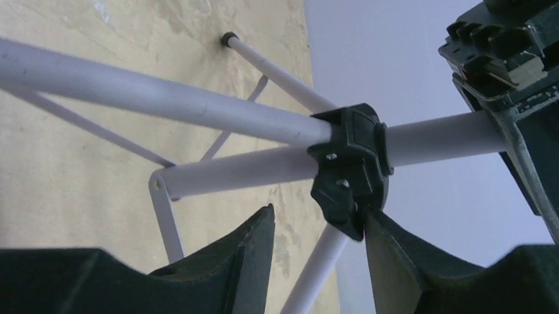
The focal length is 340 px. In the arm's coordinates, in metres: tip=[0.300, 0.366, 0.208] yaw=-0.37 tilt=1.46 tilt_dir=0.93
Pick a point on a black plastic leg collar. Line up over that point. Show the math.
Black plastic leg collar: at (349, 188)
Going straight down, the gripper lands at: (319, 213)
Error right in the image ≈ 0.001 m
Error up in the image ≈ 0.009 m
Image right, in the arm's axes = (cos(yaw), sin(yaw)) = (cos(-0.37), sin(-0.37)) = (0.932, -0.362)
Image up, in the arm's axes = (-sin(yaw), cos(yaw)) = (0.362, 0.932)
Move = error right × image right + error up × image up = 0.001 × (0.932, -0.362) + 0.009 × (0.362, 0.932) = (0.004, 0.008) m
New position = tip + move = (0.300, 0.366) + (0.004, 0.008) = (0.304, 0.374) m
Length of the move = √(0.004² + 0.008²) = 0.009 m
Lined up before the move (within 0.02 m)? 0.009 < 0.02, so yes
